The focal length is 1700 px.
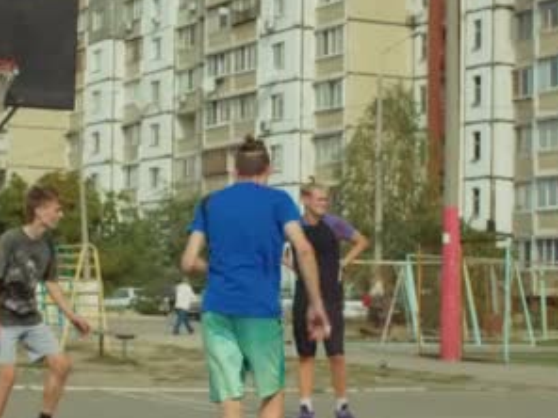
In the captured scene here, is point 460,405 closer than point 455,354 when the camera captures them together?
Yes

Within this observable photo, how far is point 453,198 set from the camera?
27849mm

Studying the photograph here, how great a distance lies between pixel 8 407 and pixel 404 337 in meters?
23.8

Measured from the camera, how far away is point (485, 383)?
22.8 metres

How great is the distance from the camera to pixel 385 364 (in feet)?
87.6

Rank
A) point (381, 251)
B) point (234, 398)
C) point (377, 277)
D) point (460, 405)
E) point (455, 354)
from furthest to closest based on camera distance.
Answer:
point (381, 251), point (377, 277), point (455, 354), point (460, 405), point (234, 398)

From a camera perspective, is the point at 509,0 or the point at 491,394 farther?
the point at 509,0

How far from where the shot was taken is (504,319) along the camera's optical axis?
103ft

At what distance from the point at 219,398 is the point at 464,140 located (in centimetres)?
6930

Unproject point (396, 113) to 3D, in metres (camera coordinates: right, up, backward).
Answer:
(4.89, 3.95, -70.60)

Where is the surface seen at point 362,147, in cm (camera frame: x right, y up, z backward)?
(340, 248, -6887)

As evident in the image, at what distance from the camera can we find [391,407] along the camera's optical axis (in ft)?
58.1

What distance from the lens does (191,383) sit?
22.3 metres

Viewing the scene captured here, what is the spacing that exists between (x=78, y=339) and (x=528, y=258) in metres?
42.6

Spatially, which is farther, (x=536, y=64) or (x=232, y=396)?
(x=536, y=64)

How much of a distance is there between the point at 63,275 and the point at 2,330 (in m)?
21.7

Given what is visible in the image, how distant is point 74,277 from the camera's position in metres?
30.6

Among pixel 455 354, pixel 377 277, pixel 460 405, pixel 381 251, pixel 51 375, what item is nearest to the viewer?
pixel 51 375

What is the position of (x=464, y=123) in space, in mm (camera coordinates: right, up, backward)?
(8528, 3938, -78095)

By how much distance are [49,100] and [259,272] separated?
12167mm

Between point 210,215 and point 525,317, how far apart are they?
3217 cm

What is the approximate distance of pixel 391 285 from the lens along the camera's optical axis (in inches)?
1847

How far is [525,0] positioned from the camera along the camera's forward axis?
7504cm
